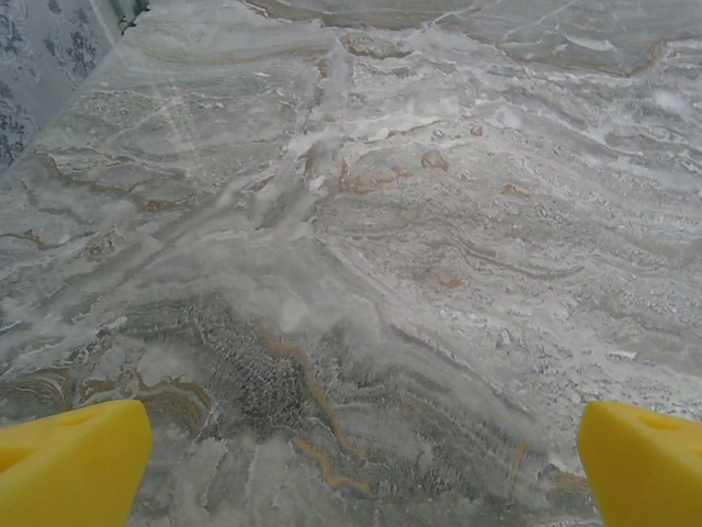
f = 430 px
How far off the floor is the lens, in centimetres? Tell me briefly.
It's 15.0cm up.
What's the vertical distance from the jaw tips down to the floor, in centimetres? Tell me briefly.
I'd estimate 5.4cm.
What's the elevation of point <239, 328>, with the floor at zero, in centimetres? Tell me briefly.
It's 0.0cm up.
